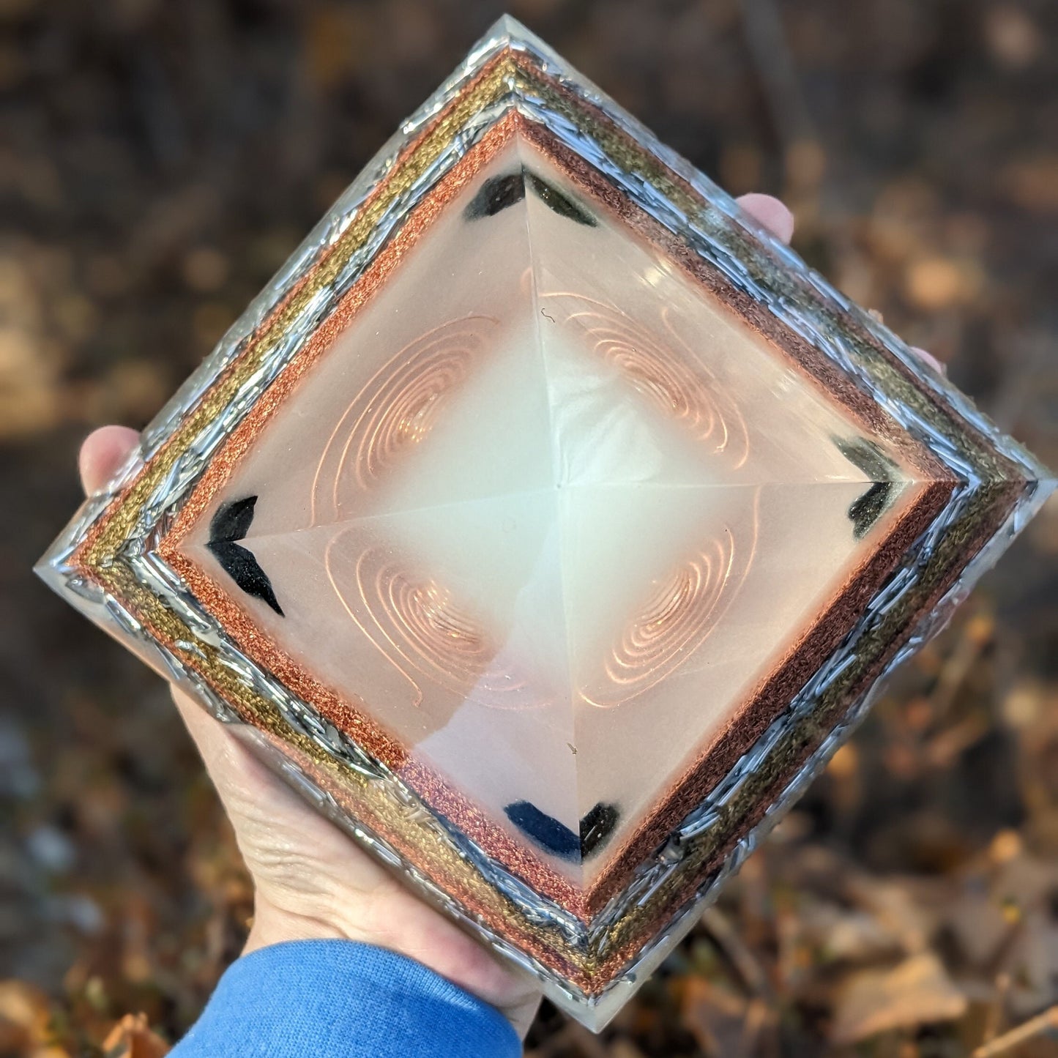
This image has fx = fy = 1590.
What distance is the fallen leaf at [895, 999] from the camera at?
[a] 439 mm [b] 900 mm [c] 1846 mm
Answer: [b] 900 mm
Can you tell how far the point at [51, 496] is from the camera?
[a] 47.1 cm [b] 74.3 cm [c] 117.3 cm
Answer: [c] 117.3 cm
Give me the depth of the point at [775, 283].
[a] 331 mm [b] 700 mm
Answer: [b] 700 mm
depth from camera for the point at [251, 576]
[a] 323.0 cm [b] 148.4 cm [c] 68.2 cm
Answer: [c] 68.2 cm
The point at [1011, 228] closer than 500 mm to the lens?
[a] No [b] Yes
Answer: [a] No
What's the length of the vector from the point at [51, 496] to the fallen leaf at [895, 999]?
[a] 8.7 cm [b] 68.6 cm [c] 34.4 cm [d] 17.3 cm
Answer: [b] 68.6 cm
